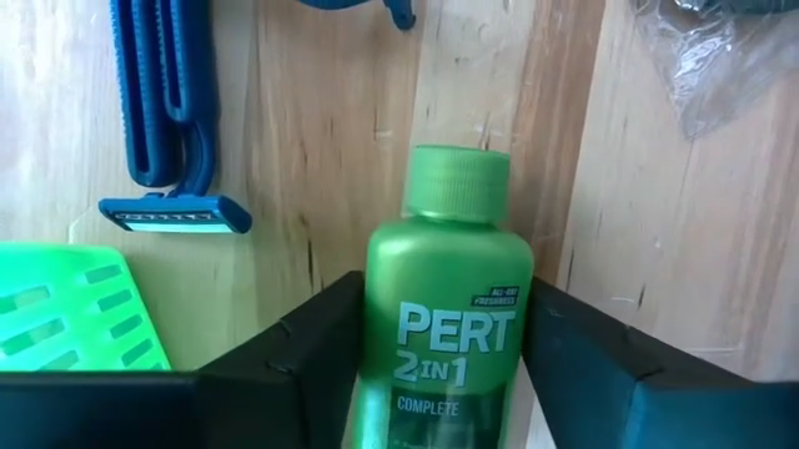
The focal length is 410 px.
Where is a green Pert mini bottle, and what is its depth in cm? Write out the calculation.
Location: (447, 263)
Edges: (364, 294), (526, 306)
Span in pixels = sqrt((526 - 364)^2 + (306 - 294)^2) = 162 px
Actual span ≈ 3.6 cm
Depth = focal length * actual span / span in pixels = 410 * 3.6 / 162 = 9.1 cm
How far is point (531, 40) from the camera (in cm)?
10.4
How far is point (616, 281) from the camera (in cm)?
11.0
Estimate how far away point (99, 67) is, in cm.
10.9
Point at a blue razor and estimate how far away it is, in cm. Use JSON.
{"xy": [162, 26], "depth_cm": 9.8}
